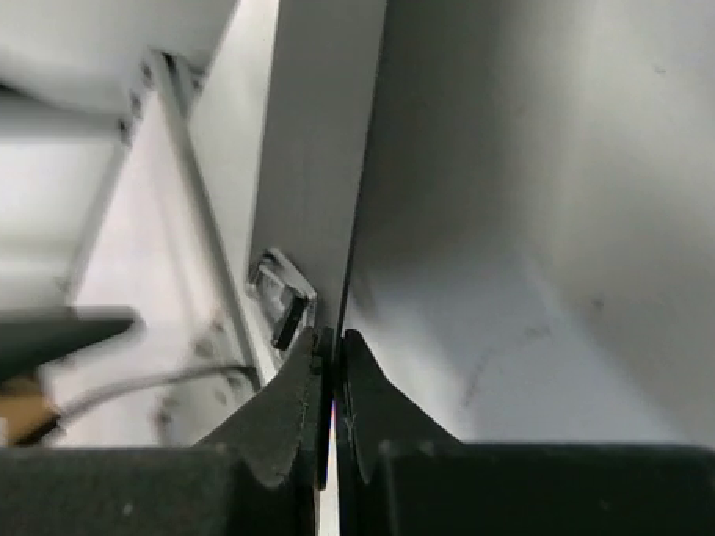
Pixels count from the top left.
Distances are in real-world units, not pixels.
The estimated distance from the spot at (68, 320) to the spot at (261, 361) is 110 mm.
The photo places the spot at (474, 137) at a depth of 196 mm.
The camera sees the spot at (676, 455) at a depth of 35 mm.
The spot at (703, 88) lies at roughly 141 mm from the camera.
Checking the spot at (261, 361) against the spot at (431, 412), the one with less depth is the spot at (431, 412).
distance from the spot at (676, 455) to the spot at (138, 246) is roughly 447 mm
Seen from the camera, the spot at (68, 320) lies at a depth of 208 mm.
